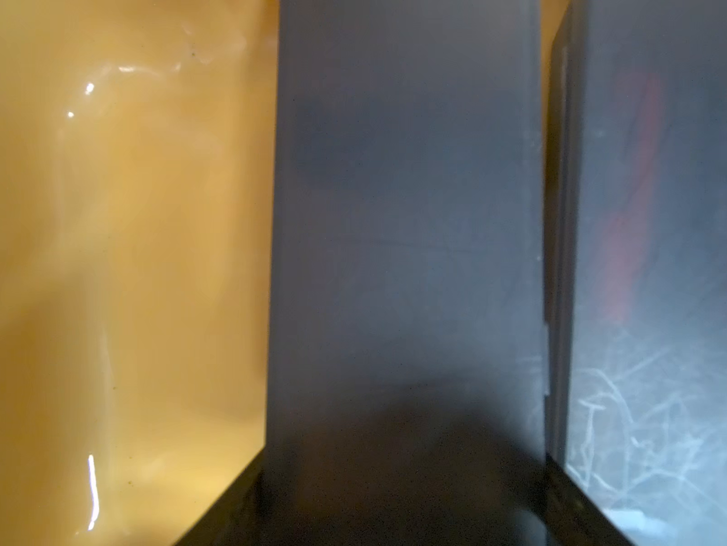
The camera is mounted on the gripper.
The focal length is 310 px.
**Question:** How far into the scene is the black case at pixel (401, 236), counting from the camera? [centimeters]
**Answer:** Its depth is about 8.4 cm.

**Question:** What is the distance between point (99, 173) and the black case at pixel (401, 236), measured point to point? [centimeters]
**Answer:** Around 11.8 cm, point to point.

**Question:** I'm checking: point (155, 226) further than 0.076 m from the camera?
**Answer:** yes

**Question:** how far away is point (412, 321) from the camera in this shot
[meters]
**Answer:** Approximately 0.080 m.

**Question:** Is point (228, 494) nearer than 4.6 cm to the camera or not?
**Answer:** no

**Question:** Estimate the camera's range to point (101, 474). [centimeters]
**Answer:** That's 14.1 cm.

